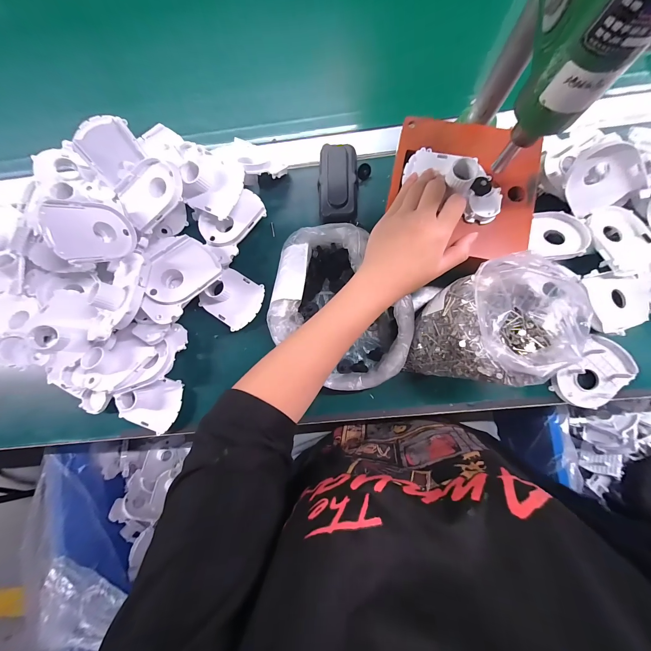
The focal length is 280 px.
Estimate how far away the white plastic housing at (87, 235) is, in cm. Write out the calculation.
Endpoints: (40, 232), (137, 236)
Physical span ~ 10.9 cm
Span in the image = sqrt((137 - 40)**2 + (236 - 232)**2) = 97 px
Depth = focal length * physical span / span in the image = 280 * 10.9 / 97 = 31.5 cm
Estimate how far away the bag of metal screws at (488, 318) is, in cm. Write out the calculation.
Endpoints: (415, 322), (592, 320)
Physical span ~ 18.3 cm
Span in the image = sqrt((592 - 415)**2 + (322 - 320)**2) = 177 px
Depth = focal length * physical span / span in the image = 280 * 18.3 / 177 = 28.9 cm
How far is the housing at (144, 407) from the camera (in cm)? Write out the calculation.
Endpoints: (115, 404), (181, 404)
Physical span ~ 8.5 cm
Span in the image = 181 - 115 = 66 px
Depth = focal length * physical span / span in the image = 280 * 8.5 / 66 = 36.1 cm
